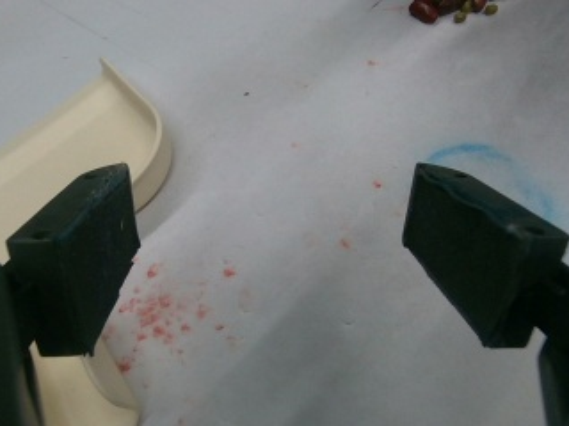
Operator: How far from the camera would you say pixel <392, 265> is?
Robot: 14.2cm
Operator: Measure pixel <223, 130> to pixel <431, 107>, straight line.
Robot: 9.5cm
Operator: 24cm: is pixel <338, 309> farther than that from the camera? True or false?
Robot: false
Operator: Tell me how far into the scene pixel <470, 84> sits, measured from the camera.
Robot: 17.8cm
